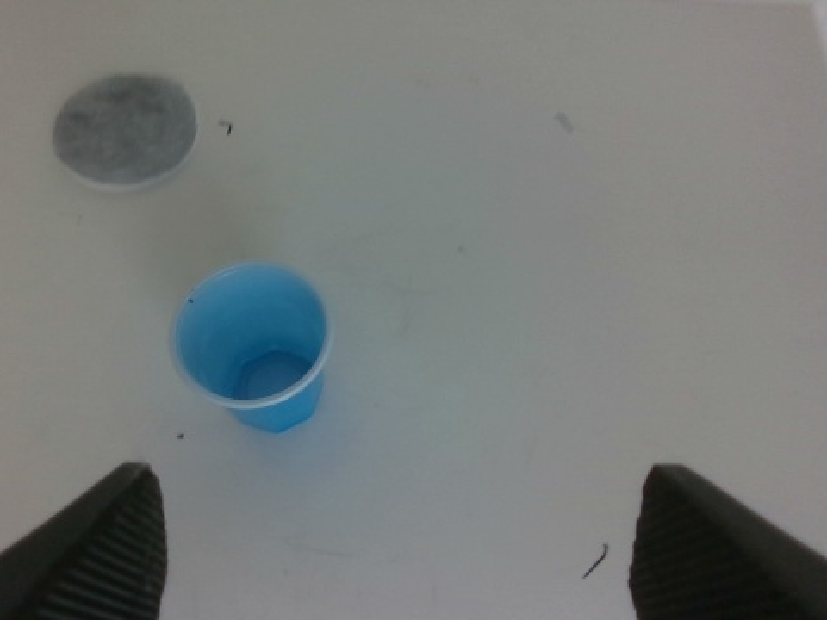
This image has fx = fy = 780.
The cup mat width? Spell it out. Three inches
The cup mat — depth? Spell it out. Eighteen inches
